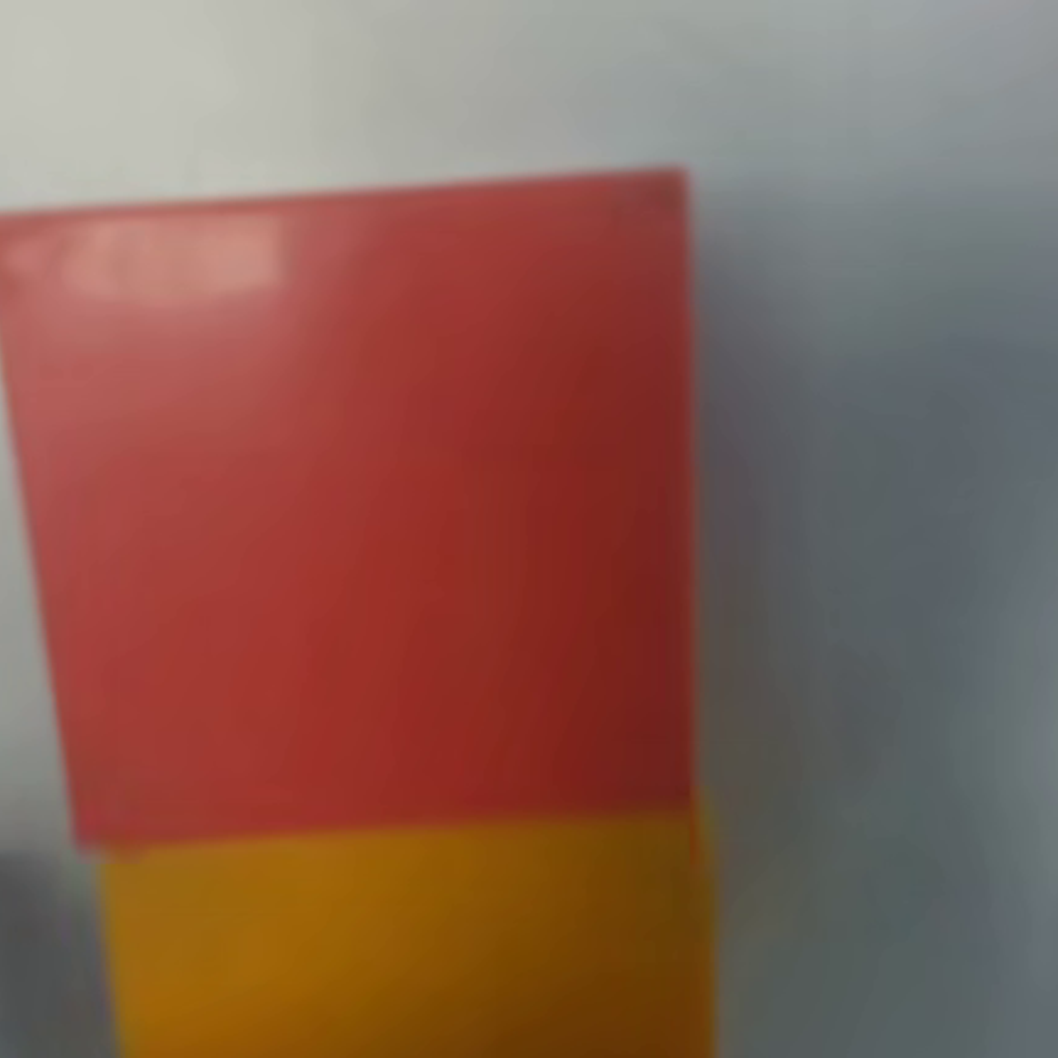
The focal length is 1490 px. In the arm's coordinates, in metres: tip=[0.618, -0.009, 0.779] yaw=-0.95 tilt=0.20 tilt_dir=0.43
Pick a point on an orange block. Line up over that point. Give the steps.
Orange block: pixel (406, 1007)
Spot straight below the gripper: (490, 963)
Gap right in the image ≈ -0.007 m
Gap up in the image ≈ 0.002 m
Image right, in the arm's axes = (cos(yaw), sin(yaw)) = (cos(-0.95), sin(-0.95)) = (0.582, -0.813)
Image up, in the arm's axes = (-sin(yaw), cos(yaw)) = (0.813, 0.582)
Move = gap right · image right + gap up · image up = -0.007 · (0.582, -0.813) + 0.002 · (0.813, 0.582) = (-0.002, 0.007) m
Target = tip + move = (0.618, -0.009) + (-0.002, 0.007) = (0.616, -0.002) m
Distance to move = √((-0.002)² + 0.007²) = 0.007 m
Lined up to begin with (within 0.02 m)? 0.007 < 0.02, so yes
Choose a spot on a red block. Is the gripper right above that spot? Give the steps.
Red block: pixel (357, 516)
Spot straight below the gripper: (490, 963)
Gap right in the image ≈ -0.011 m
Gap up in the image ≈ 0.038 m
Image right, in the arm's axes = (cos(yaw), sin(yaw)) = (cos(-0.95), sin(-0.95)) = (0.582, -0.813)
Image up, in the arm's axes = (-sin(yaw), cos(yaw)) = (0.813, 0.582)
Move = gap right · image right + gap up · image up = -0.011 · (0.582, -0.813) + 0.038 · (0.813, 0.582) = (0.024, 0.031) m
Target = tip + move = (0.618, -0.009) + (0.024, 0.031) = (0.642, 0.022) m
Distance to move = √(0.024² + 0.031²) = 0.039 m
Lined up (within 0.02 m)? 0.039 ≥ 0.02, so no
